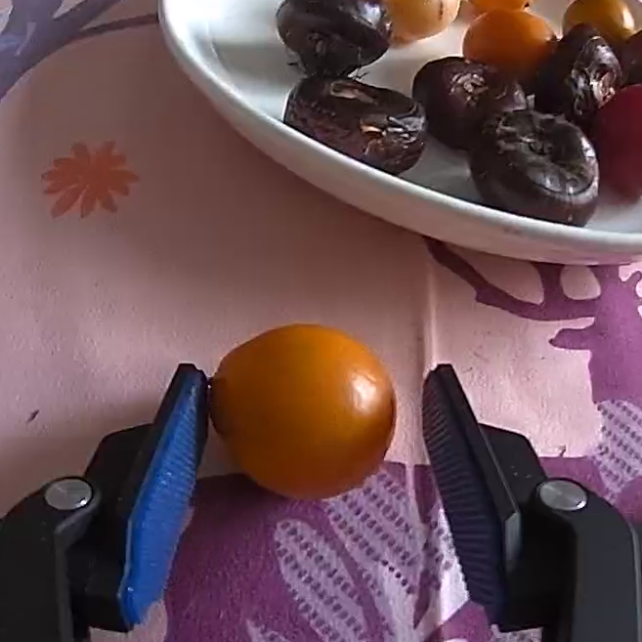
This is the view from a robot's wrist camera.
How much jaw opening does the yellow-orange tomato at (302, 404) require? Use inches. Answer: Around 1.4 in.
